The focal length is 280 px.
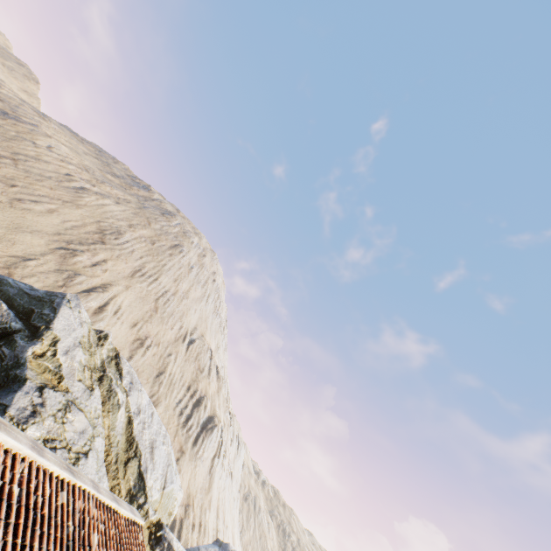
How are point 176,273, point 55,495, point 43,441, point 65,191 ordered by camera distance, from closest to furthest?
1. point 55,495
2. point 43,441
3. point 65,191
4. point 176,273

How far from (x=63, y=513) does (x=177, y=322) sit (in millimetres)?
47378

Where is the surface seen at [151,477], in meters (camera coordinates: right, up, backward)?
(-6.09, -9.78, -13.52)

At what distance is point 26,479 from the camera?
4.07m

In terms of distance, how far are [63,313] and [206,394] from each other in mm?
36546

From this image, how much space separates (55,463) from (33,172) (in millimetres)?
45130

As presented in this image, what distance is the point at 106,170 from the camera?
62478 mm

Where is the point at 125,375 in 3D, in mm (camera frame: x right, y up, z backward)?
(-8340, -5507, -15285)

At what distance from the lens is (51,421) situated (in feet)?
33.0

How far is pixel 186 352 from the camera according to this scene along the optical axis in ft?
157

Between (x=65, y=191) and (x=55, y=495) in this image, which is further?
(x=65, y=191)

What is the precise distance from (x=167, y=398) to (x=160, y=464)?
78.8ft

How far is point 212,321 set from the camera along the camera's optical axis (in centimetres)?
7046

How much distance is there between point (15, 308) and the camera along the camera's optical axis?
523 inches

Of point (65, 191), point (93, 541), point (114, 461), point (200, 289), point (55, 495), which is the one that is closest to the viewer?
point (55, 495)

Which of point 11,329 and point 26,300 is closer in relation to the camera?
point 11,329

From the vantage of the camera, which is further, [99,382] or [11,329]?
[99,382]

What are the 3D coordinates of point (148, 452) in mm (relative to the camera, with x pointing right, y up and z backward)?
(-6543, -8983, -14130)

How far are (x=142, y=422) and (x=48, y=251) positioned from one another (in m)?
26.1

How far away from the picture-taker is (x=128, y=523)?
6819mm

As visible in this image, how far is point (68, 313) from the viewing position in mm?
13803

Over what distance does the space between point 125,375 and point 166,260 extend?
138 ft

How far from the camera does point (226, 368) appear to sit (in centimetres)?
7640
